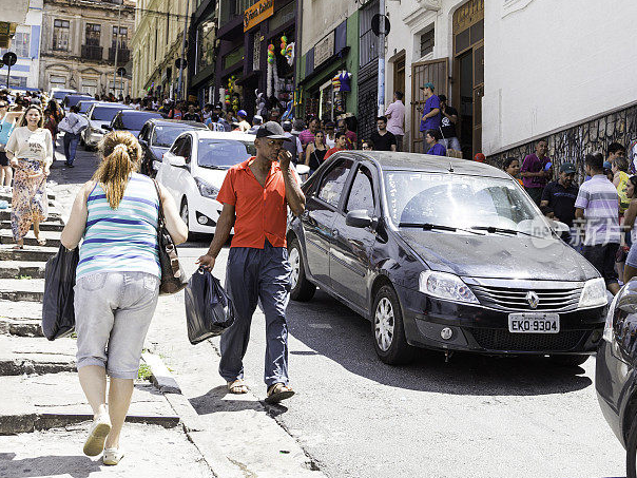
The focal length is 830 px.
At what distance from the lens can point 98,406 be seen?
14.0ft

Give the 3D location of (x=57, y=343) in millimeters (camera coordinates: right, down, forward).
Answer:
(-2077, 831, 6704)

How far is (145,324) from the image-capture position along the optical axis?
4404 millimetres

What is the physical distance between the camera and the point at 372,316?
6.98m

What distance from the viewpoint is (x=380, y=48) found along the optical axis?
19988 mm

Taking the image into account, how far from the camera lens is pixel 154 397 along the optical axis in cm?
544

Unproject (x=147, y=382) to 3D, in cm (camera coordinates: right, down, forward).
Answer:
(-120, 101, 589)

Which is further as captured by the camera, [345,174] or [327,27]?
[327,27]

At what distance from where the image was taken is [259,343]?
24.0ft

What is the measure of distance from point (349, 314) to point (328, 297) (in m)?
0.90

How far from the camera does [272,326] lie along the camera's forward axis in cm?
572

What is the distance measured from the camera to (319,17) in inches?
1106

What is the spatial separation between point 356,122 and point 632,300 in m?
19.6

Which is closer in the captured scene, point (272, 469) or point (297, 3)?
point (272, 469)

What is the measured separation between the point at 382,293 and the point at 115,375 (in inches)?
118

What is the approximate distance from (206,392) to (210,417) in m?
0.57

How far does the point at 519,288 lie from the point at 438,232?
105 cm

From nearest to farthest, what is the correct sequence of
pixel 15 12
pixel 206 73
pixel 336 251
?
pixel 336 251, pixel 15 12, pixel 206 73

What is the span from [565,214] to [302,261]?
13.6ft

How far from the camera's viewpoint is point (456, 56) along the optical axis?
19.5 metres

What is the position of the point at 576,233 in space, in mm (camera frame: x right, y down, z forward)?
(3055, -62, 9782)

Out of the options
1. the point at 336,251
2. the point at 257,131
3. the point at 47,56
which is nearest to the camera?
the point at 257,131

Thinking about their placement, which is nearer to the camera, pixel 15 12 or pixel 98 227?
pixel 98 227
